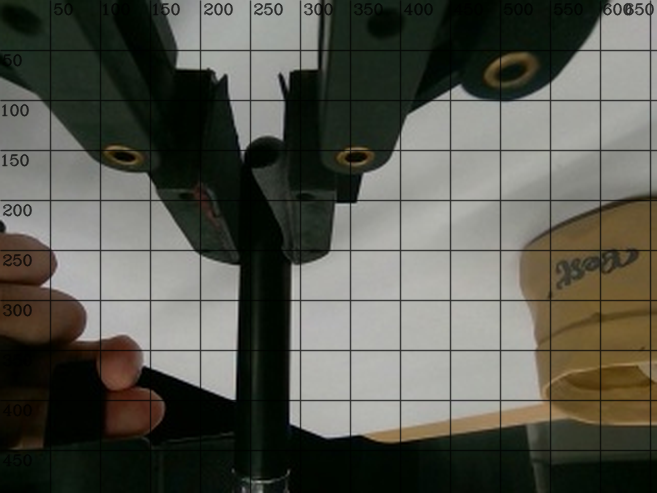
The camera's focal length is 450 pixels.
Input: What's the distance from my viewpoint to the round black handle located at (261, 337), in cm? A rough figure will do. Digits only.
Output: 9
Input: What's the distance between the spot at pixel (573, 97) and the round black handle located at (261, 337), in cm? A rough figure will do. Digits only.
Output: 16
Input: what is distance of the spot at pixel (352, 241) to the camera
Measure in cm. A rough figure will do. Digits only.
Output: 26
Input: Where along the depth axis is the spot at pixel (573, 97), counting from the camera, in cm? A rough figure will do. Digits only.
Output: 17
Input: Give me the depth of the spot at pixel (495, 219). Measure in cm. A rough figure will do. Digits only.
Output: 23
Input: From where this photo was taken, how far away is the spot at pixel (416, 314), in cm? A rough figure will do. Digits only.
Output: 31
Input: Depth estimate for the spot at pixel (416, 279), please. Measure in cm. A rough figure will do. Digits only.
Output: 28
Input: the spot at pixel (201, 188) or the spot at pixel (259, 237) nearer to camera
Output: spot at pixel (201, 188)
